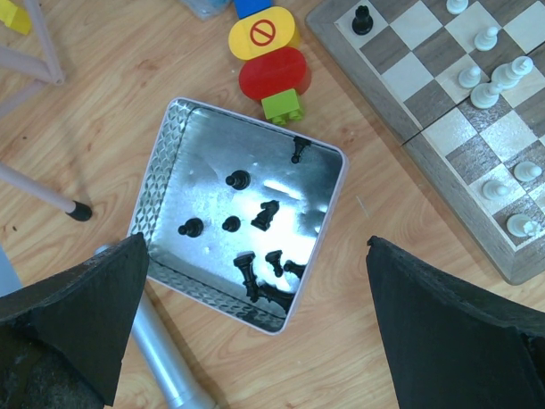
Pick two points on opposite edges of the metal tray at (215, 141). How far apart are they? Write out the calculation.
Physical span ≈ 17.9 cm
Edge pixels: (198, 301), (263, 122)
Span in the image = sqrt((263 - 198)^2 + (301 - 122)^2) = 190 px
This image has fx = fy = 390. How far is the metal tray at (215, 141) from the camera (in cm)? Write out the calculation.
Distance = focal length * physical span / span in the image = 390 * 17.9 / 190 = 36.7 cm
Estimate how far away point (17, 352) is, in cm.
6.9
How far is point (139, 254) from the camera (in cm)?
14.0
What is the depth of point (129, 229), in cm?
37.2
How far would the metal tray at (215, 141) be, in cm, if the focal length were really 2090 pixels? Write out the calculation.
Distance = focal length * physical span / span in the image = 2090 * 17.9 / 190 = 196.9 cm
